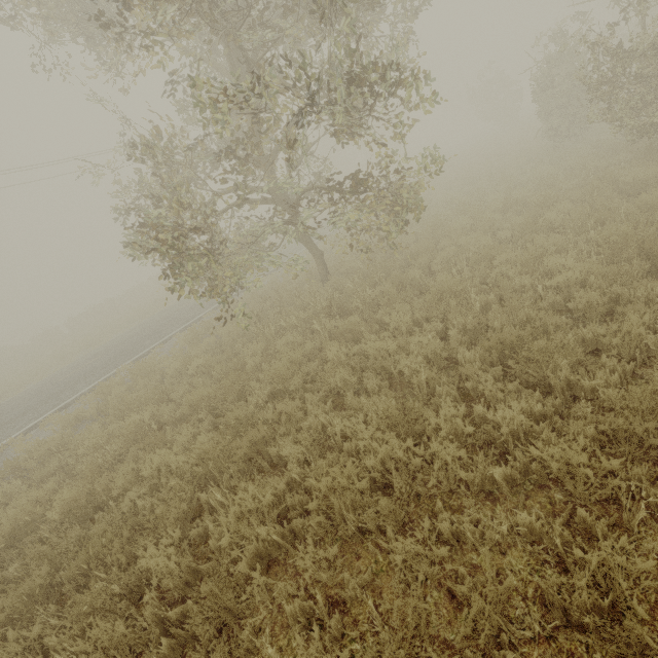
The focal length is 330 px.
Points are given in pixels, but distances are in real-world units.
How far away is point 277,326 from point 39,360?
20.5m

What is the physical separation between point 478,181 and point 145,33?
45.1 feet

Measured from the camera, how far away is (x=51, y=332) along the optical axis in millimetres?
27234

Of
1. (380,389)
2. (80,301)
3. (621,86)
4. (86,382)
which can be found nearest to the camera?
(380,389)

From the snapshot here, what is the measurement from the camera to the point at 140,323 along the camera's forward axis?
749 inches

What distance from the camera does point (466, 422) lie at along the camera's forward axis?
3.69m

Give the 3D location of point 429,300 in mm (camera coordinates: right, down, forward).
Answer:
(2049, -578, 6727)

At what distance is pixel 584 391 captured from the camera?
152 inches

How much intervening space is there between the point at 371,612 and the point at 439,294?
5090 mm

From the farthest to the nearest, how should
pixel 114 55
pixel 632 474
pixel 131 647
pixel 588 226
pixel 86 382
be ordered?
pixel 86 382
pixel 114 55
pixel 588 226
pixel 131 647
pixel 632 474

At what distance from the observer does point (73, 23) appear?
7645 mm

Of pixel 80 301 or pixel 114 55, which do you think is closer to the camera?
pixel 114 55

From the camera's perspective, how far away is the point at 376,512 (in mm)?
3564

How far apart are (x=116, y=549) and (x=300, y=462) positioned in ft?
7.91

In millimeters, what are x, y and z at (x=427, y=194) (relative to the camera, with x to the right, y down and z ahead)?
(5488, -7500, 18391)

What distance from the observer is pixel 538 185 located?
1124 cm

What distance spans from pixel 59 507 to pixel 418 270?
8262mm

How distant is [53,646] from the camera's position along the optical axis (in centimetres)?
356

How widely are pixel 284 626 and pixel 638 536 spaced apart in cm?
312

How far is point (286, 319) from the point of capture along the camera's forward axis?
28.4 feet

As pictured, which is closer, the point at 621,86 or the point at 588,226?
the point at 588,226
